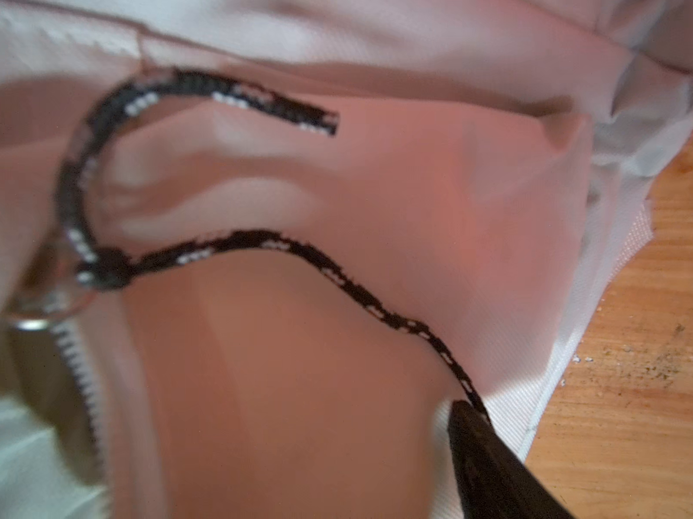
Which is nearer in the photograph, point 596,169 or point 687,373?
point 596,169

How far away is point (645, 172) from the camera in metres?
0.121

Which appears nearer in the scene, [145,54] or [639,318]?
[145,54]

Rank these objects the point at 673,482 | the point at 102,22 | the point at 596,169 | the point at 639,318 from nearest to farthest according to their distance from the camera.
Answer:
the point at 102,22
the point at 596,169
the point at 639,318
the point at 673,482

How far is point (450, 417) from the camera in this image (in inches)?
3.74

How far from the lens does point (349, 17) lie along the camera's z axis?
7.3 centimetres

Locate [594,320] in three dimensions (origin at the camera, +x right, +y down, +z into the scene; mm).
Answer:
(125, 28, 143)

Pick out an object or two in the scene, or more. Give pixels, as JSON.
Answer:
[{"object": "zipper slider", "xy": [52, 288]}, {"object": "black zipper cord", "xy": [264, 242]}]

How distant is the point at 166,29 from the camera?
71 millimetres

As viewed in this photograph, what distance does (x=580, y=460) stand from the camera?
168 mm

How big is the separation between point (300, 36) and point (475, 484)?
120mm

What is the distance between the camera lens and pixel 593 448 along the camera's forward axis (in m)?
0.165

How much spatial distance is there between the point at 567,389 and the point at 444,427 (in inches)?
3.49

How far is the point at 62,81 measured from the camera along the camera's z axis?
7.1 cm

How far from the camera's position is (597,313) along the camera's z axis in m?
0.142

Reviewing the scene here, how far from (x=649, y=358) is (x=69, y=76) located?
0.254 m

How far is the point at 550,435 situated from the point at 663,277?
0.097 metres

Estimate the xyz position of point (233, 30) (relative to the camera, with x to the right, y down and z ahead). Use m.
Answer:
(-0.028, -0.054, 0.072)
